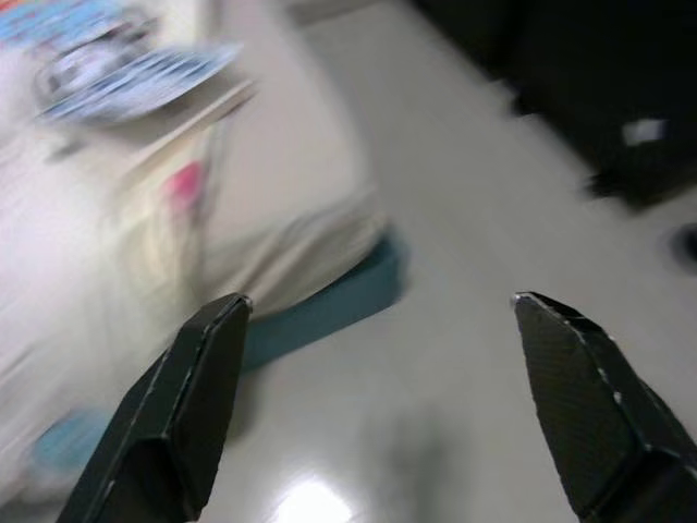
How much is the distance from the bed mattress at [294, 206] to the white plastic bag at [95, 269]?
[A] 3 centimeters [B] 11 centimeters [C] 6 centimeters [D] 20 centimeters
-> D
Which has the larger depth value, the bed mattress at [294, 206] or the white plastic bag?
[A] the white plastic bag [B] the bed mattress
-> B
